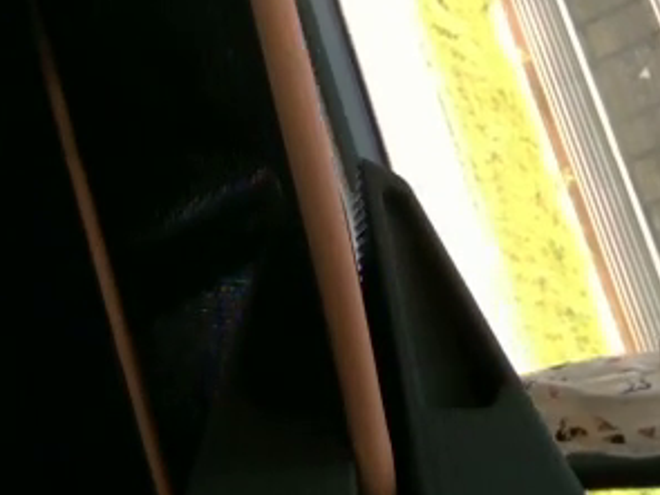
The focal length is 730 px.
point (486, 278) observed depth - 4142 mm
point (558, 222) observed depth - 4348 mm
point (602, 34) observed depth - 4002 mm
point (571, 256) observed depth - 4355 mm
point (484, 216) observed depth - 4332 mm
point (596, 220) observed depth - 4337 mm
